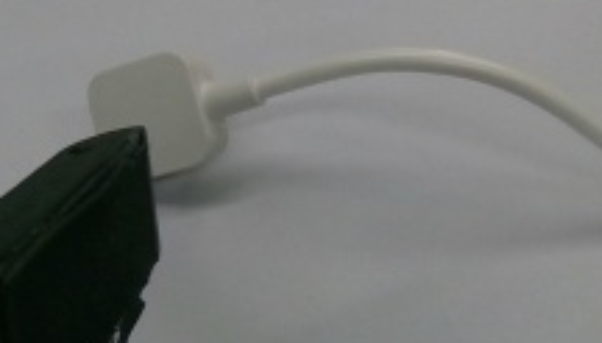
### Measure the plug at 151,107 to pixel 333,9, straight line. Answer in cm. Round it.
12 cm

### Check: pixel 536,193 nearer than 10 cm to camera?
nope

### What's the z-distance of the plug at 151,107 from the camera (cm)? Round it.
18 cm

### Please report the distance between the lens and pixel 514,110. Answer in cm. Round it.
23 cm

